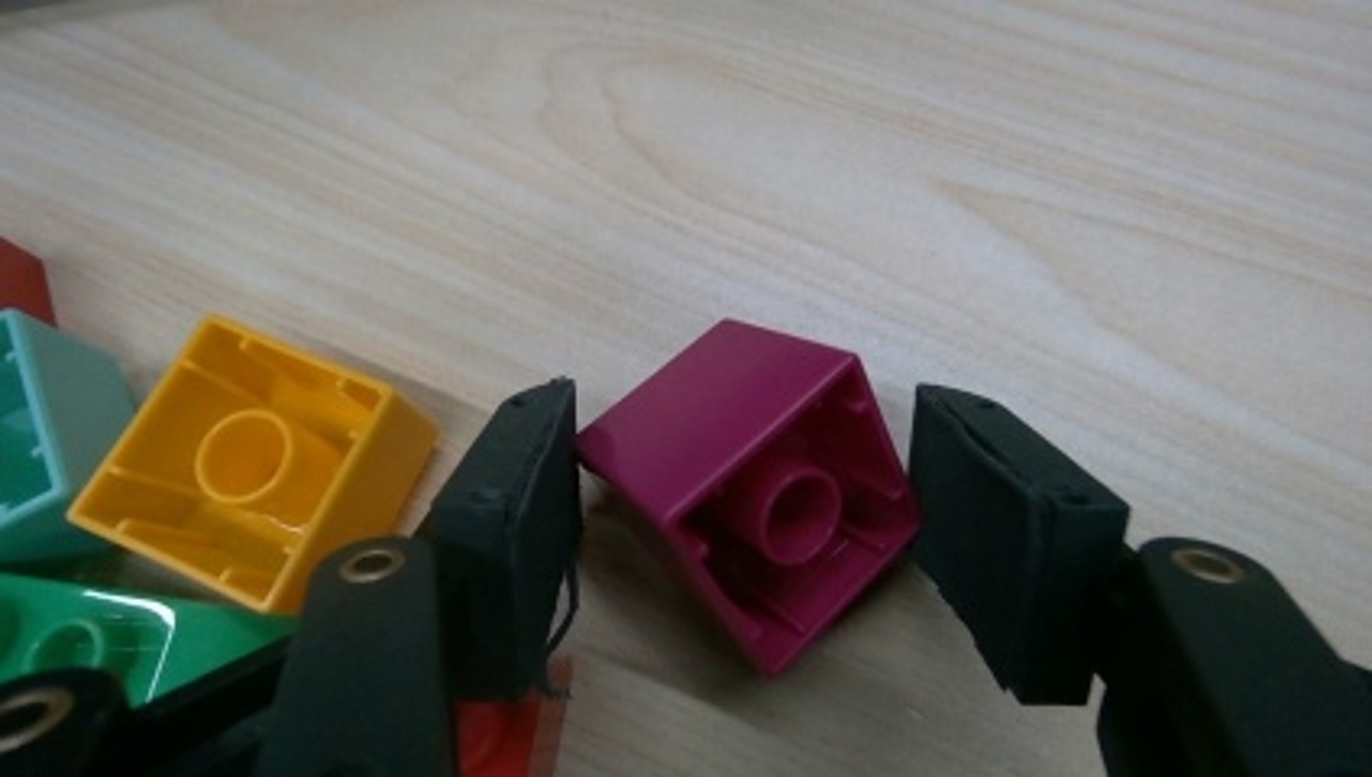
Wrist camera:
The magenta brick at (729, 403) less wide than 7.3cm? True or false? True
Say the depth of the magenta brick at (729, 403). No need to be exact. Roughly 8cm.
